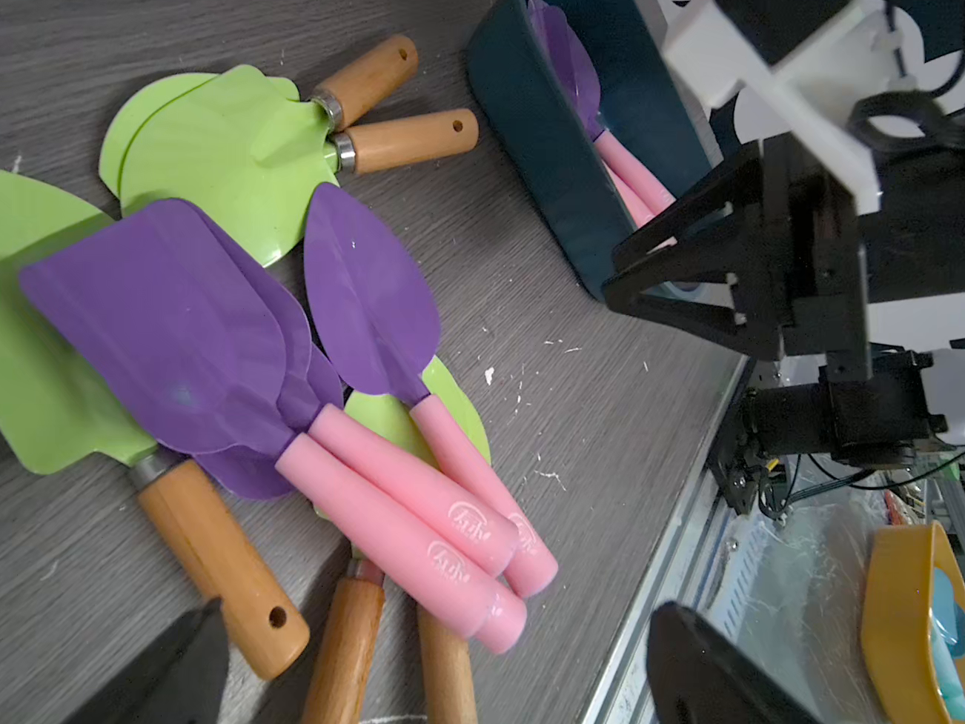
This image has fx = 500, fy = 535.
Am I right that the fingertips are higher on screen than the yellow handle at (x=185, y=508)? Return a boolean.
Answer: false
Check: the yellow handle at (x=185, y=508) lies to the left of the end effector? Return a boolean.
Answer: true
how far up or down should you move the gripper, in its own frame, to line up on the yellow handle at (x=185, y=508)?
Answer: down: 1.4 in
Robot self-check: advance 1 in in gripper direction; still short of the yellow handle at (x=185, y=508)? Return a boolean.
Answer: true
